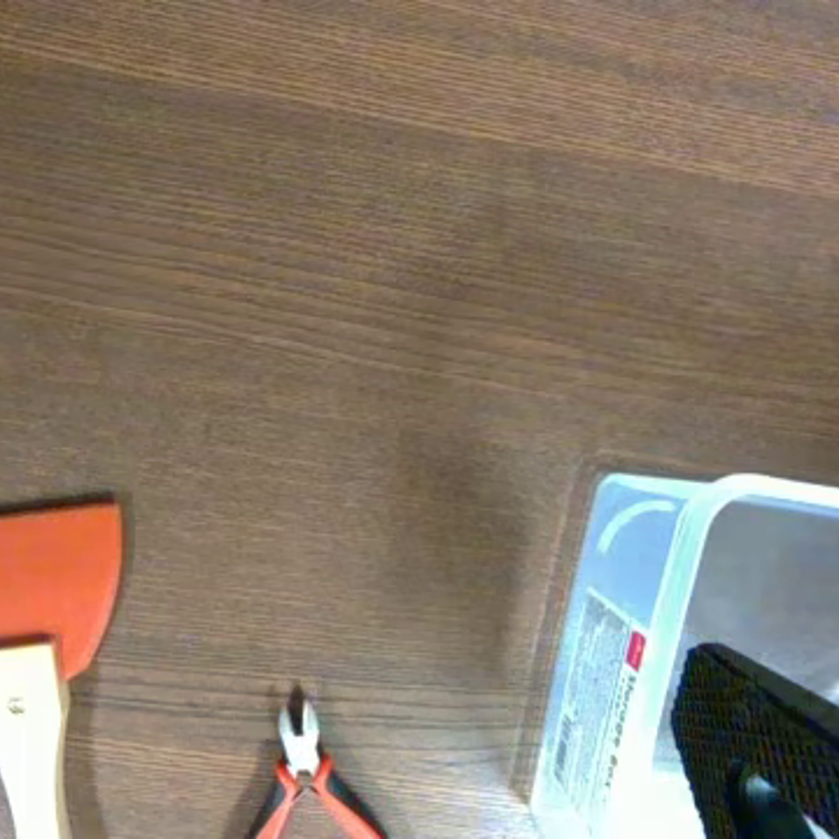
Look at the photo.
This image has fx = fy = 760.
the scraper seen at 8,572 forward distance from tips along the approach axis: 7.3 inches.
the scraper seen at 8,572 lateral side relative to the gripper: Left.
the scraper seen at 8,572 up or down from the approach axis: Down.
